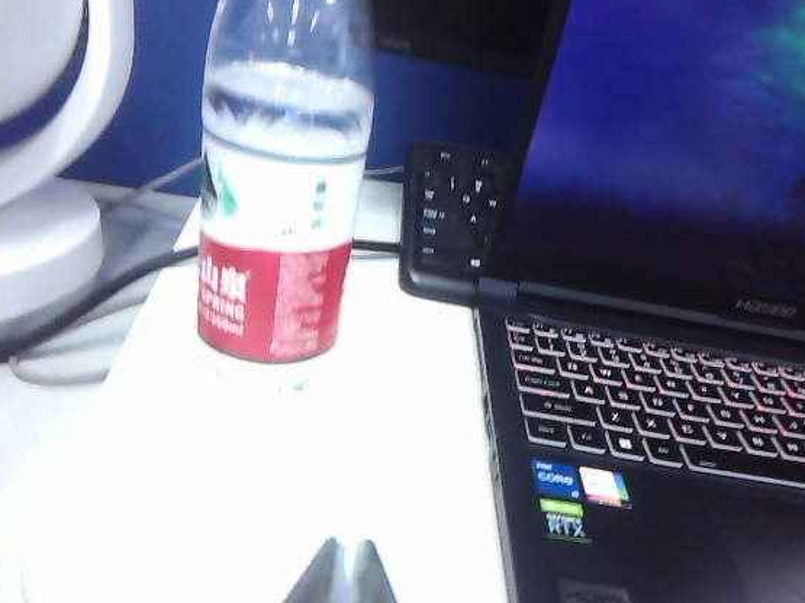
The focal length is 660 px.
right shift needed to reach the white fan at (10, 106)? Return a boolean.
false
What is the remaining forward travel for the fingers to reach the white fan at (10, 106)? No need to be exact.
approx. 288 millimeters
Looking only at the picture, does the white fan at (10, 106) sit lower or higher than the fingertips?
higher
